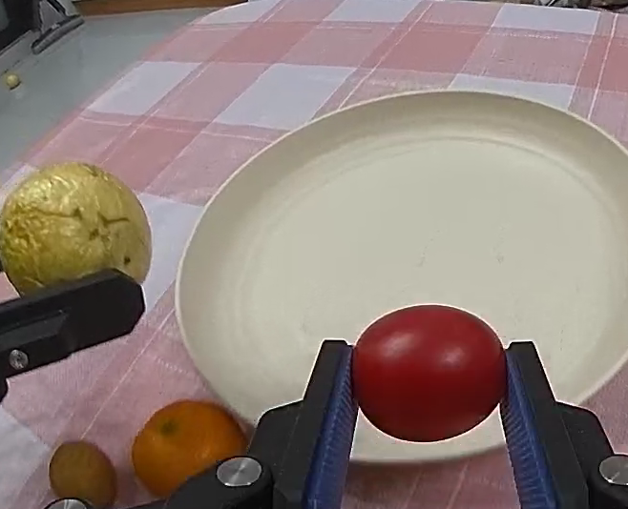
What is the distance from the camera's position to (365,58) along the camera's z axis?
36.3 cm

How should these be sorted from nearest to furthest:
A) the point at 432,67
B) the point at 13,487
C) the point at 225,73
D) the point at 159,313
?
the point at 13,487 < the point at 159,313 < the point at 432,67 < the point at 225,73

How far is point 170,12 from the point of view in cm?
169.8

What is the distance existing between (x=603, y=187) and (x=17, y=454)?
26.7 cm

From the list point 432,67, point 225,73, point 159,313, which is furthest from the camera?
point 225,73

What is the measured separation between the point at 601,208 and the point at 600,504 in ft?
0.55

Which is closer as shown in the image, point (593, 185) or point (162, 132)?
point (593, 185)

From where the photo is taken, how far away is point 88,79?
59.39 inches

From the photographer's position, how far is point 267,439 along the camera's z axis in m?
0.09

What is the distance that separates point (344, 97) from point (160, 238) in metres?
0.14

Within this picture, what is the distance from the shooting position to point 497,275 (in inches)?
8.35

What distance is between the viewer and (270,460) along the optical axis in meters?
0.09

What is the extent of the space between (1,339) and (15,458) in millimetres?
123

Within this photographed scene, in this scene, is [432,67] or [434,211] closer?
[434,211]

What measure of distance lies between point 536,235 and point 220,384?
0.13 meters

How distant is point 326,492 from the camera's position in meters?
0.08

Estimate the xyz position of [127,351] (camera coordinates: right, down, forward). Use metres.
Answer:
(-0.080, 0.041, 0.238)

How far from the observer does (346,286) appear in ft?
0.76

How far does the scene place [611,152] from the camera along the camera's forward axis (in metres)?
0.21

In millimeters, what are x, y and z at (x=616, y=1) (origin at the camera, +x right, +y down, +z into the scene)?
(624, -539, 1033)

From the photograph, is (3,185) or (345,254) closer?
(345,254)

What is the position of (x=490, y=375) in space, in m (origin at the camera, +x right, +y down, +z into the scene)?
(0.034, 0.024, 0.109)

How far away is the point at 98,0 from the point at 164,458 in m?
2.04
